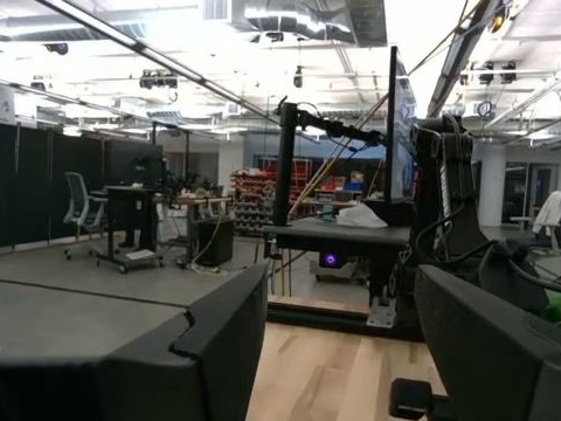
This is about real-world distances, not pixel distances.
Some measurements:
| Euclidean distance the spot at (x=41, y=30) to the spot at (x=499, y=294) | 16 feet. |
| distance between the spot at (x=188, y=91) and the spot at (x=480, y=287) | 17 feet. |
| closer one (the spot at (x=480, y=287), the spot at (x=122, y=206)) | The spot at (x=480, y=287). |
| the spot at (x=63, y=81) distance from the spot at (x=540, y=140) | 20 feet. |
